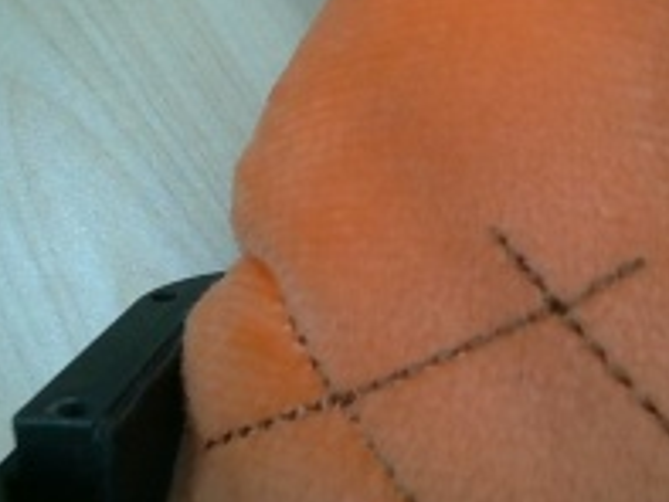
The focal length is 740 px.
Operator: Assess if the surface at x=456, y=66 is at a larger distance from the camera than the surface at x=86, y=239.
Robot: no
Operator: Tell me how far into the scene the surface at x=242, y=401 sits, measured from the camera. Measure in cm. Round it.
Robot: 7 centimetres
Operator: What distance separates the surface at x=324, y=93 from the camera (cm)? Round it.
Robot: 7 centimetres
